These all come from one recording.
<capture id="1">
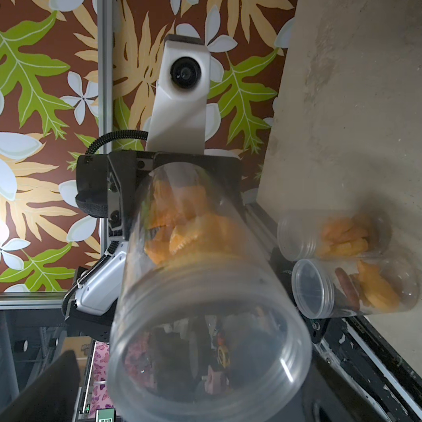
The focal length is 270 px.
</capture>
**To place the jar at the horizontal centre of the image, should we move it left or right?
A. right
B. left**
B

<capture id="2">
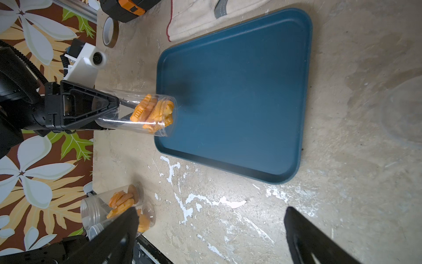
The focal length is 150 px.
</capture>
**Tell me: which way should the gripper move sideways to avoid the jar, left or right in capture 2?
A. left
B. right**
B

